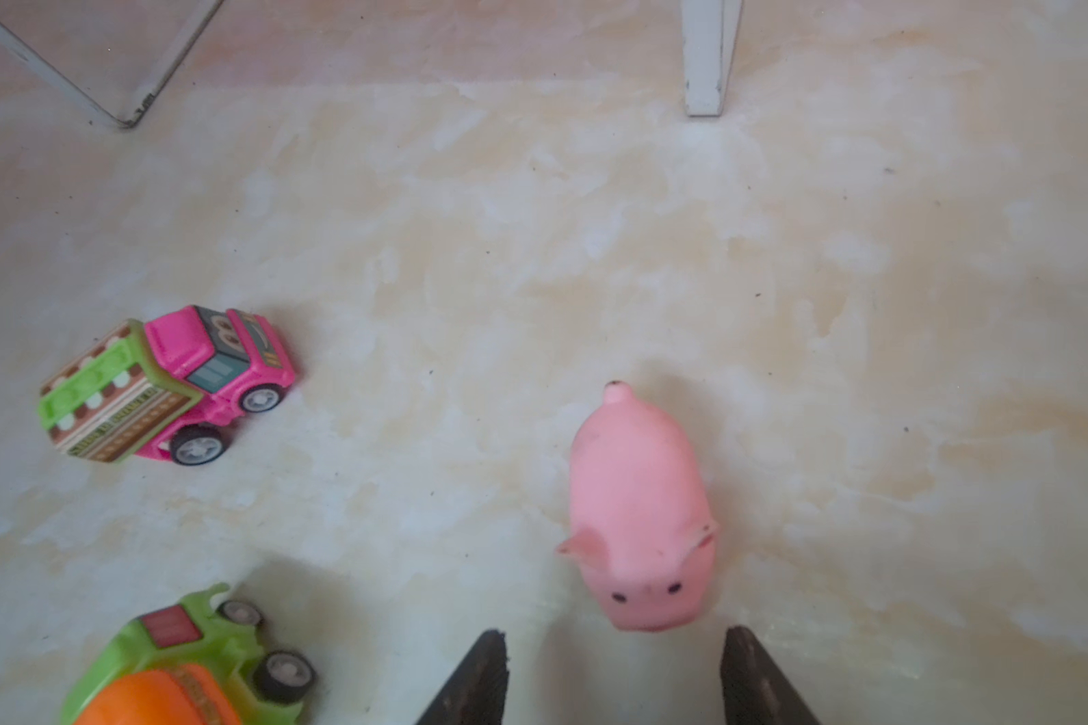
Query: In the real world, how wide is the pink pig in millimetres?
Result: Close to 30 mm.
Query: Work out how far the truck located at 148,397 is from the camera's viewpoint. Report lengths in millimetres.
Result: 124 mm.
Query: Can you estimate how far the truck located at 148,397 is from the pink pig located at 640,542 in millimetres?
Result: 137 mm
